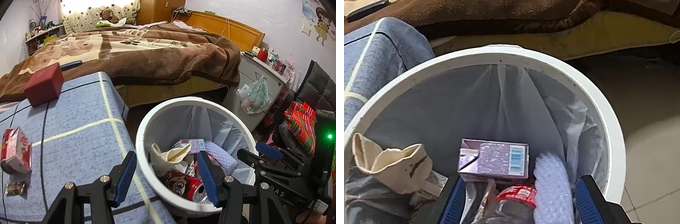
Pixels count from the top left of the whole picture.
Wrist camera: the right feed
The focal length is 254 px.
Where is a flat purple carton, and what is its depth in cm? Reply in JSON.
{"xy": [493, 159], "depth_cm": 25.4}
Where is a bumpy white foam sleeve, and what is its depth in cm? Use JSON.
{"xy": [552, 200], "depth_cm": 20.6}
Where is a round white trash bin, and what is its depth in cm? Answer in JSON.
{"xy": [610, 131], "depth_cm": 16.8}
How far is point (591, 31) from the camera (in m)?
0.62
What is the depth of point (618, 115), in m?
0.82
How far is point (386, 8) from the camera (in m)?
0.58
